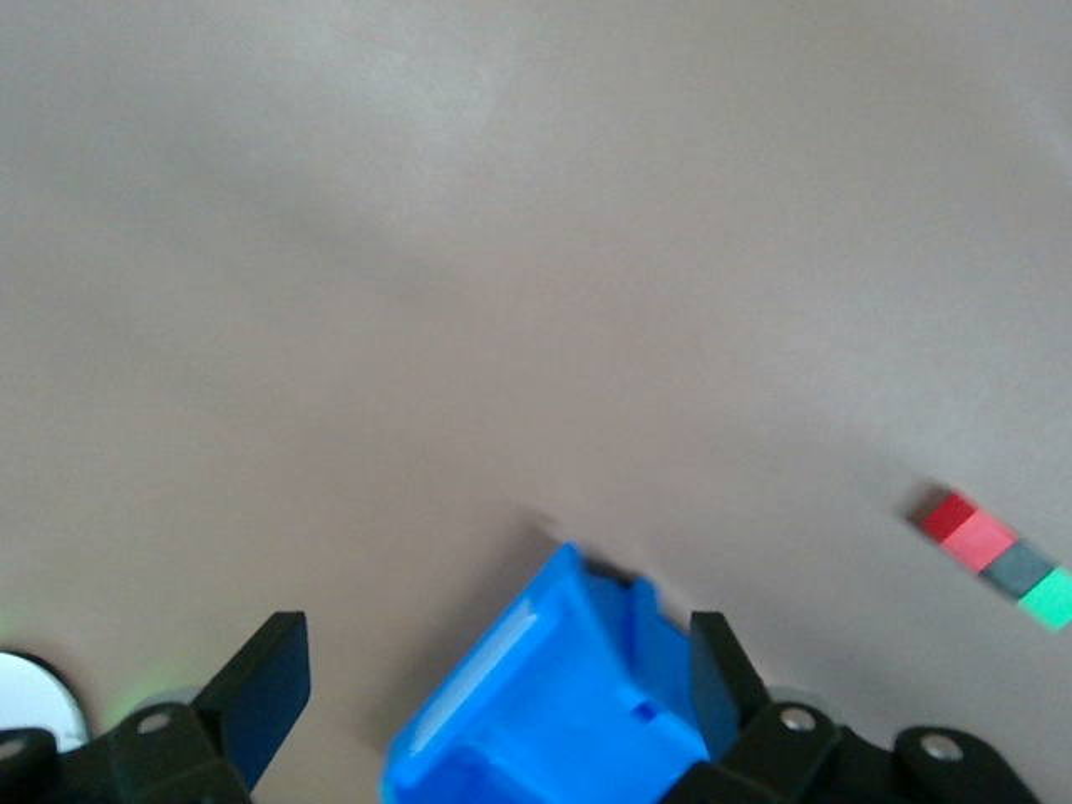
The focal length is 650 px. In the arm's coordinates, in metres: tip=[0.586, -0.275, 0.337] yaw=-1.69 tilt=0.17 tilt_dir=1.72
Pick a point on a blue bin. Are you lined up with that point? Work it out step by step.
Blue bin: pixel (566, 707)
Where the gripper would land: (601, 430)
Gap right in the image: about -0.032 m
Gap up in the image: about -0.247 m
Image right, in the arm's axes = (cos(yaw), sin(yaw)) = (cos(-1.69), sin(-1.69)) = (-0.119, -0.993)
Image up, in the arm's axes = (-sin(yaw), cos(yaw)) = (0.993, -0.119)
Move = gap right * image right + gap up * image up = -0.032 * (-0.119, -0.993) + (-0.247) * (0.993, -0.119) = (-0.241, 0.061) m
Target = tip + move = (0.586, -0.275) + (-0.241, 0.061) = (0.345, -0.214) m
Length of the move = sqrt((-0.241)^2 + 0.061^2) = 0.249 m
Lined up (within 0.02 m)? 0.249 >= 0.02, so no
